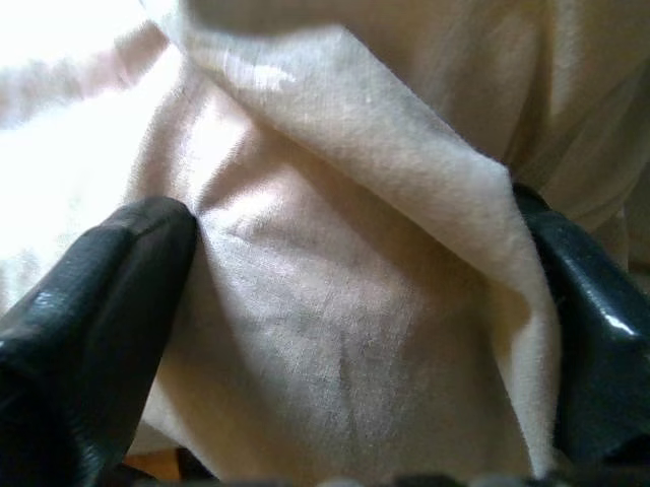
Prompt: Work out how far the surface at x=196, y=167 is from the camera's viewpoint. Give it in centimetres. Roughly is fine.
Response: around 9 centimetres

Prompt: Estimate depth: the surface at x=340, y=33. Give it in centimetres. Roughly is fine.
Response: around 7 centimetres

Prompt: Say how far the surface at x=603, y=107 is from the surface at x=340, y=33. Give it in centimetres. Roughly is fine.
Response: around 5 centimetres

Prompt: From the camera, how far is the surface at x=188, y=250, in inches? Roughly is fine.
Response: around 4 inches

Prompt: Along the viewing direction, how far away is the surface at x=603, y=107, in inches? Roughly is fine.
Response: around 3 inches

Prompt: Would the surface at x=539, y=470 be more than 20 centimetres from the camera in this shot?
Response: no

